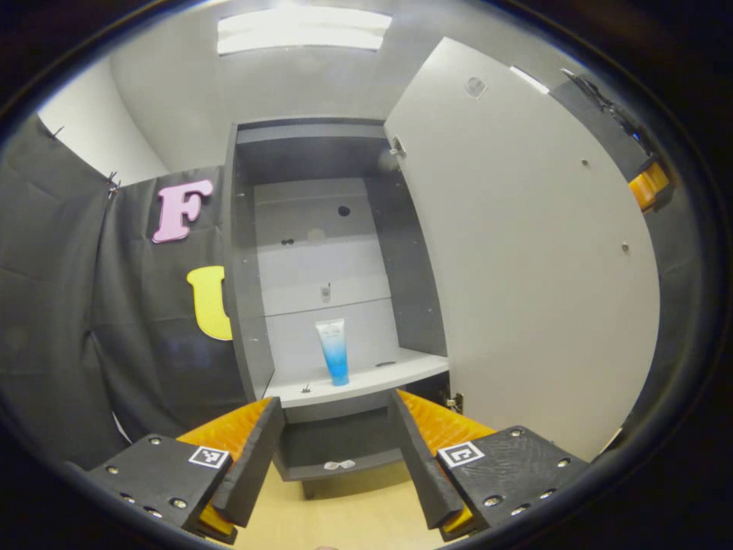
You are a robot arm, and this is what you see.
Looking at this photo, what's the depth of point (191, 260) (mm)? 838 millimetres from the camera.
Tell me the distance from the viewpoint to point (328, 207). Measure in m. I'd estimate 0.803 metres.
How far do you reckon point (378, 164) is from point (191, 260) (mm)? roughly 856 millimetres
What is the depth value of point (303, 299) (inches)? It's roughly 28.2 inches from the lens.
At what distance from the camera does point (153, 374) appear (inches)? Somewhere near 25.0 inches.
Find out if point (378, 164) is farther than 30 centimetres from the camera Yep.
